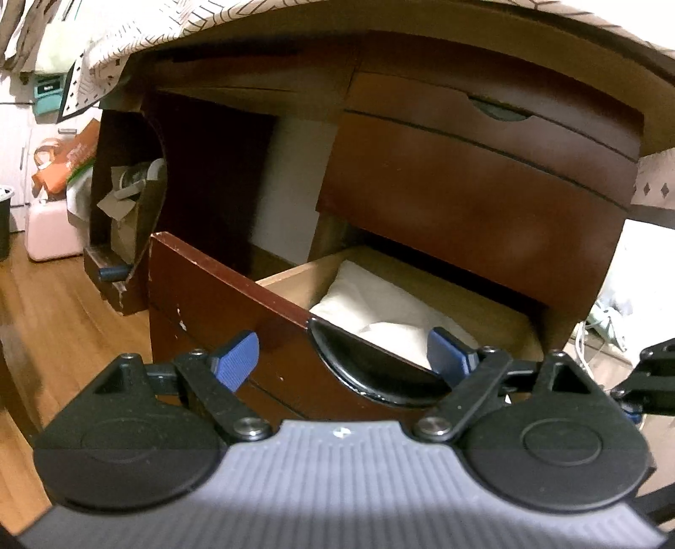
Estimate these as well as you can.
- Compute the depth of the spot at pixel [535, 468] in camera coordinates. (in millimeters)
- 47 millimetres
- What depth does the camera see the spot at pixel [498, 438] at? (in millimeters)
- 59 millimetres
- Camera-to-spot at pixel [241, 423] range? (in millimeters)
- 69 millimetres
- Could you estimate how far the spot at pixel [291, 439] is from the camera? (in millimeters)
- 65 millimetres
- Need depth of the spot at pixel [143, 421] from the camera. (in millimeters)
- 62 millimetres
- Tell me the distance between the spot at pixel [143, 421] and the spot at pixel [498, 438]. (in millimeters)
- 86 millimetres
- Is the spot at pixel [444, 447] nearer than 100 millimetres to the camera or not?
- yes
